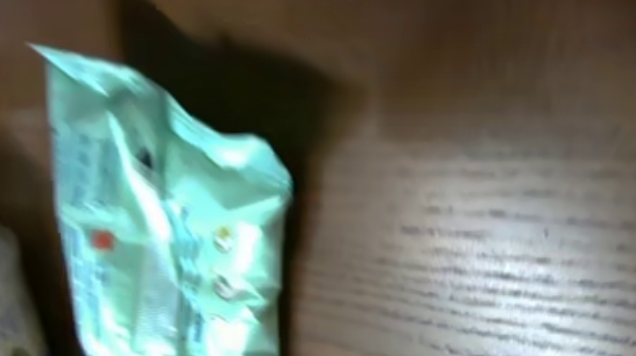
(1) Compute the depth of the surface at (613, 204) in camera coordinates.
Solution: 11.2 centimeters or so.
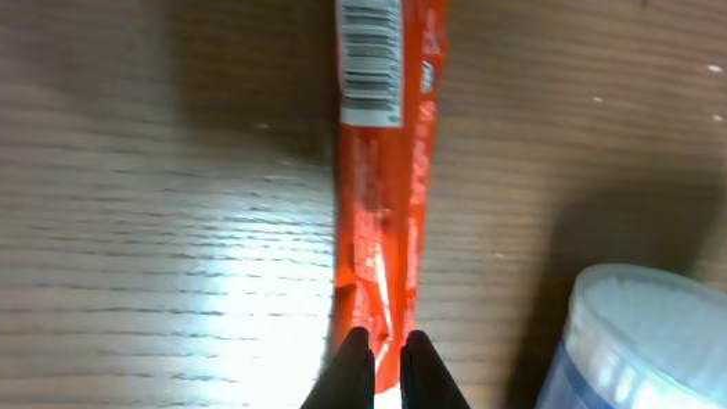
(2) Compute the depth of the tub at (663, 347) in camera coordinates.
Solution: 11.3 centimeters or so.
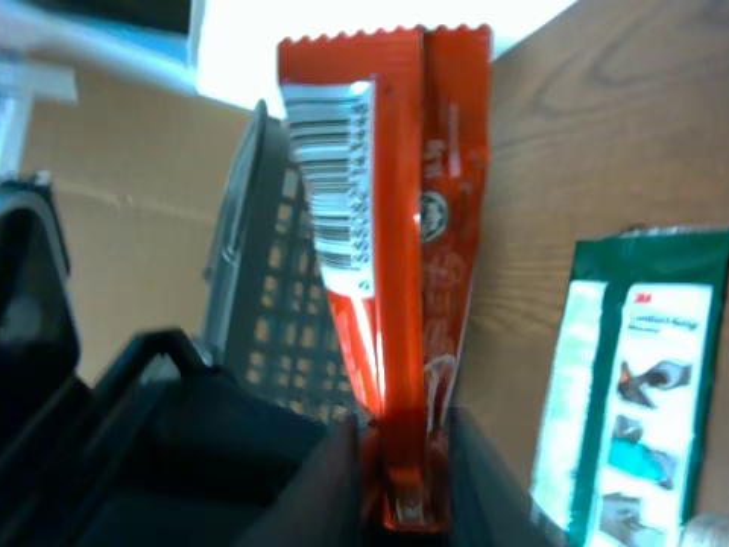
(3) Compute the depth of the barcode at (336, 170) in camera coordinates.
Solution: 7.6 centimeters or so.
